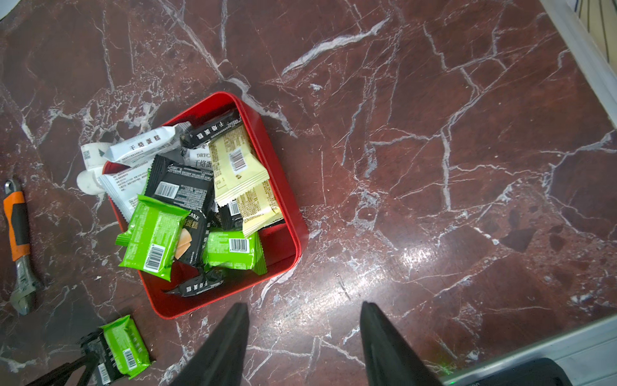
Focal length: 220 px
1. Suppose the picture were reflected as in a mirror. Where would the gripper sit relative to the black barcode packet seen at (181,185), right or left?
left
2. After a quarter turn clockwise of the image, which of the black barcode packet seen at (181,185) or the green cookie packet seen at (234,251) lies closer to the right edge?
the black barcode packet
